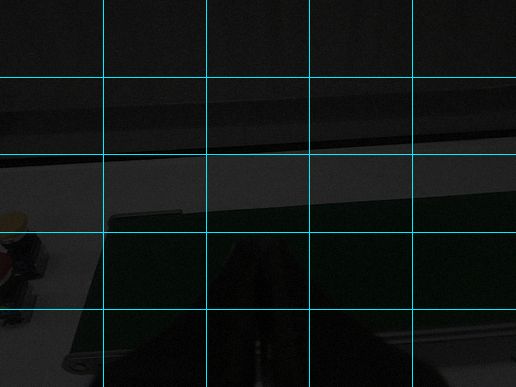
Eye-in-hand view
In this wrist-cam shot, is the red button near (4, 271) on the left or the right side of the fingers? left
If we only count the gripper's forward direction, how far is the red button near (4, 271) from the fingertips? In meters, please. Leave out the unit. 0.224
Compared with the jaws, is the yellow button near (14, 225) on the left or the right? left
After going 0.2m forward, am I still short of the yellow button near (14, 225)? Yes
